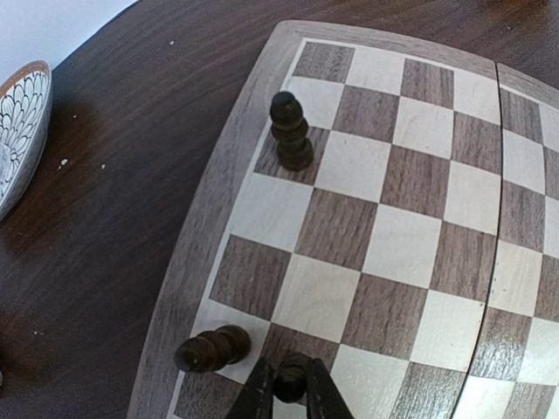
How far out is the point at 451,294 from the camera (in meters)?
0.11

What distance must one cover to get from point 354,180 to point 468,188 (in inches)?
2.16

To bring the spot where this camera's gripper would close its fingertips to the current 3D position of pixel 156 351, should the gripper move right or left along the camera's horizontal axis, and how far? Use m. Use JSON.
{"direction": "left", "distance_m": 0.063}

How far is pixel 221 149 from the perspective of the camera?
0.469 feet

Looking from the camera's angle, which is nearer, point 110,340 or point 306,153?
point 306,153

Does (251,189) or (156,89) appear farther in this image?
(156,89)

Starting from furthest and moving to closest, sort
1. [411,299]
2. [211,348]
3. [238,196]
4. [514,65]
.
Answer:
1. [514,65]
2. [238,196]
3. [411,299]
4. [211,348]

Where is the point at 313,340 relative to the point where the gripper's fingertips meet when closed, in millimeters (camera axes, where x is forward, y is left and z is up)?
(19, -9, 3)

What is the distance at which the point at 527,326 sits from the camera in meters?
0.10

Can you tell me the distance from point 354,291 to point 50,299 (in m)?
0.21

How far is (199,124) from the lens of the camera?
7.06 inches

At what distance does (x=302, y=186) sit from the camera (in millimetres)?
130

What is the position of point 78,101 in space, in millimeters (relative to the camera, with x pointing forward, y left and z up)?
(217, 201, 110)

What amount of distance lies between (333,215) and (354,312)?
0.04m

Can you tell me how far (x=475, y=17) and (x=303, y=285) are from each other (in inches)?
10.28

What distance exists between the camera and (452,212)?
4.58 inches

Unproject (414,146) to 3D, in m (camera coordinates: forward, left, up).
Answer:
(0.127, -0.059, 0.034)

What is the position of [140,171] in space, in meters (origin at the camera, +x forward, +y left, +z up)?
(0.177, 0.099, 0.031)

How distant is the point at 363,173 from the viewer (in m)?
0.13

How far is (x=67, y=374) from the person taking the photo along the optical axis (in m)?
0.15

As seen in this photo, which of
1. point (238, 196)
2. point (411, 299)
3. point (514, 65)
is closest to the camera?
point (411, 299)

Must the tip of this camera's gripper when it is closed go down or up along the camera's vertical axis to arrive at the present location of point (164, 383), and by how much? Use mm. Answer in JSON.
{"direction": "down", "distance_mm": 25}

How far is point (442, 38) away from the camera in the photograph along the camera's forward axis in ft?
0.57

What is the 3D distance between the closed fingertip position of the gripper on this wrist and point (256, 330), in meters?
0.03

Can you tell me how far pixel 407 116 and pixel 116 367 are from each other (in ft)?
0.72

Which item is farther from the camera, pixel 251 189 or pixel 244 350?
pixel 251 189

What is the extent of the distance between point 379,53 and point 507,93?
0.08 metres
